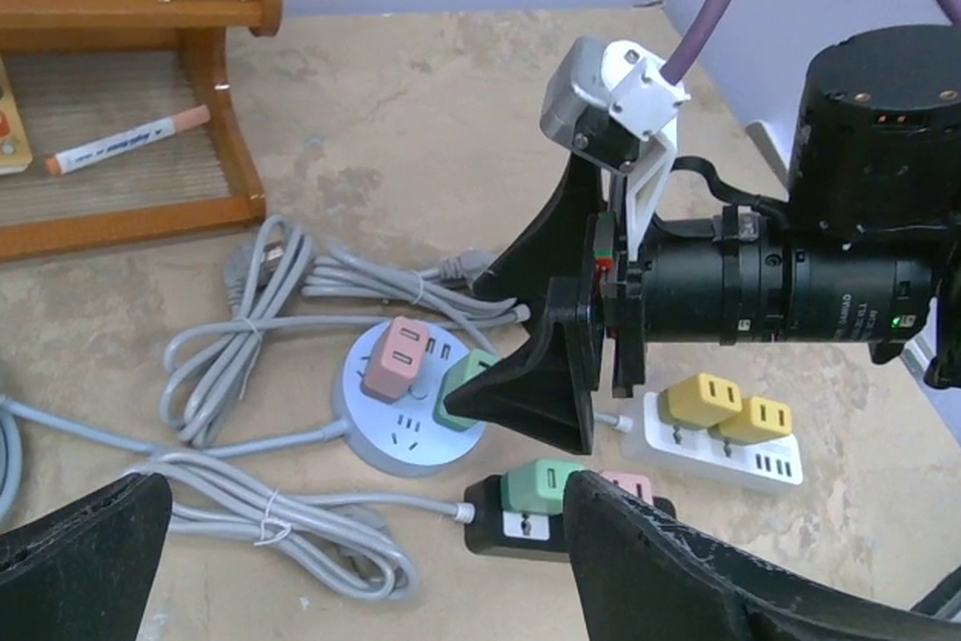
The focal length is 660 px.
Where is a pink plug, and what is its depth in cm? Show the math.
Pixel: (394, 368)
Endpoints: (381, 398), (412, 320)
Size in pixels = √((412 - 381)² + (398 - 320)²) = 84 px
True size ≈ 5.4 cm
Depth = focal length · true size / size in pixels = 660 · 5.4 / 84 = 42.4 cm
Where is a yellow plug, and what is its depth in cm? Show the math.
Pixel: (701, 400)
Endpoints: (670, 416), (737, 385)
Size in pixels = √((737 - 670)² + (416 - 385)²) = 74 px
True size ≈ 5.3 cm
Depth = focal length · true size / size in pixels = 660 · 5.3 / 74 = 47.3 cm
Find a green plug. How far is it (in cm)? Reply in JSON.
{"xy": [534, 483], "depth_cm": 41.3}
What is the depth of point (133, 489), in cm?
12.8
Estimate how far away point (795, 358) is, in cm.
65.0
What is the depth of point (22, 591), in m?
0.090
